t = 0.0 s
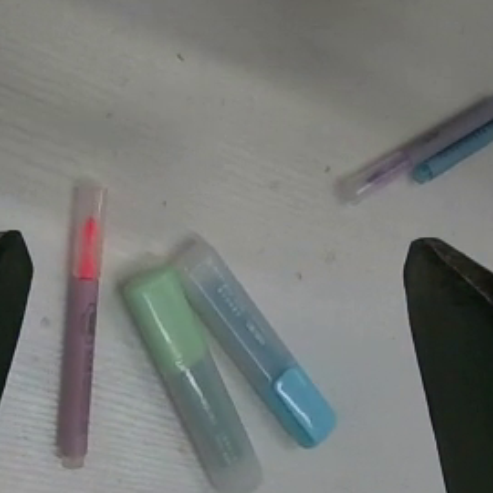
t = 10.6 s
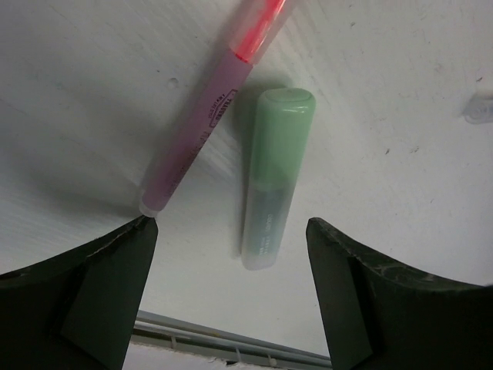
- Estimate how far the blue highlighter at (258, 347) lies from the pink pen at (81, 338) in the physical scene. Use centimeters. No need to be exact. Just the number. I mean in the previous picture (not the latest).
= 8
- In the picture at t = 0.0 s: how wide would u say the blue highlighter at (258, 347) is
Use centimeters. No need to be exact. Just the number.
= 2
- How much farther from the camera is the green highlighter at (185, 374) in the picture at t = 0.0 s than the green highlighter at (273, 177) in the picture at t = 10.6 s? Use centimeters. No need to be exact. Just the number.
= 18
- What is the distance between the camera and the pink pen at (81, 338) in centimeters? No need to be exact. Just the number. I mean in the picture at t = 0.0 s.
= 31
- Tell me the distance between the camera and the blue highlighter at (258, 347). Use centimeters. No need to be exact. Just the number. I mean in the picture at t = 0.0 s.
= 34
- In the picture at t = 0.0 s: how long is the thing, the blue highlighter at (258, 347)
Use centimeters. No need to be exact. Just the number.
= 12
